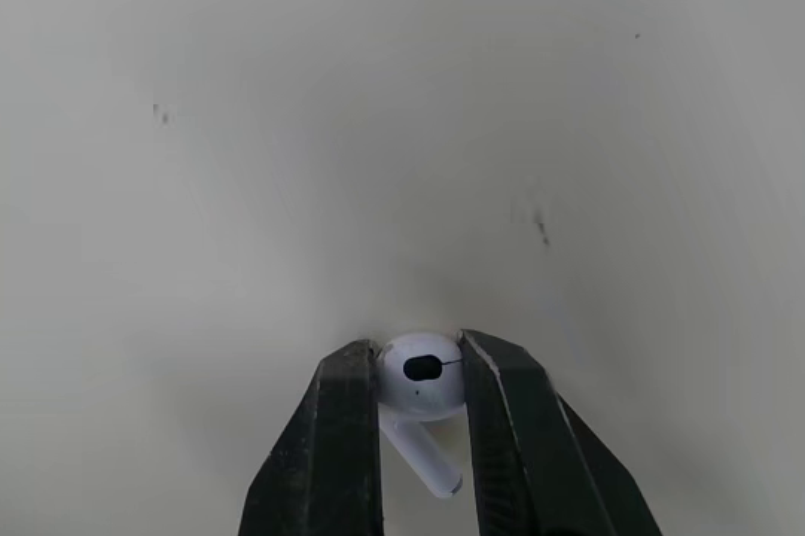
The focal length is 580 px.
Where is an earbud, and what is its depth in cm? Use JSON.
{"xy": [420, 372], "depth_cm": 9.6}
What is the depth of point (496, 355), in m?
0.084
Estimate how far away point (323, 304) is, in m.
0.104
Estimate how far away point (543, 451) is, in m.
0.066
